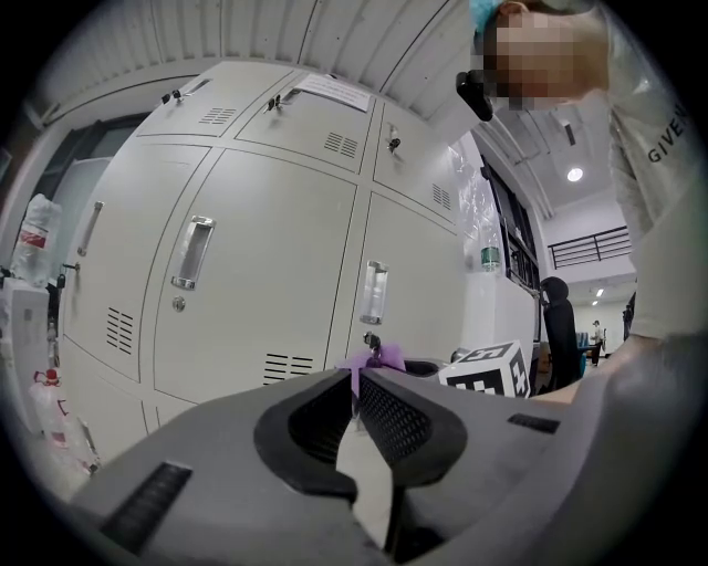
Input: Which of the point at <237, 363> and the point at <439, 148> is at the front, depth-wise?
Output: The point at <237, 363>.
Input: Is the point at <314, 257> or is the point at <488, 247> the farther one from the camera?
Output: The point at <488, 247>.
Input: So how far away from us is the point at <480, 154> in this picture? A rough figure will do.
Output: 2.55 m.
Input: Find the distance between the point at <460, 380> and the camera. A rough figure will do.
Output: 0.13 m.
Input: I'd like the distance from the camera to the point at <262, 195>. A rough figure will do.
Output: 0.23 m.
